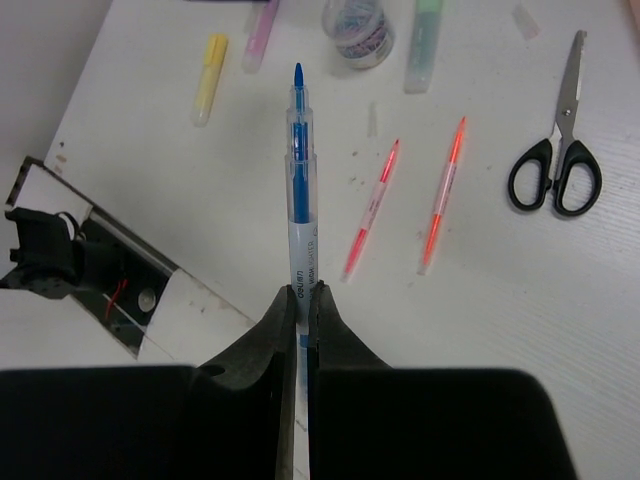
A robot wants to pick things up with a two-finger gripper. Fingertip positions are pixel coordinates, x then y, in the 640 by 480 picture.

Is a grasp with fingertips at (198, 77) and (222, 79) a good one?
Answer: Yes

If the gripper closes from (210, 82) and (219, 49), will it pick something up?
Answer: No

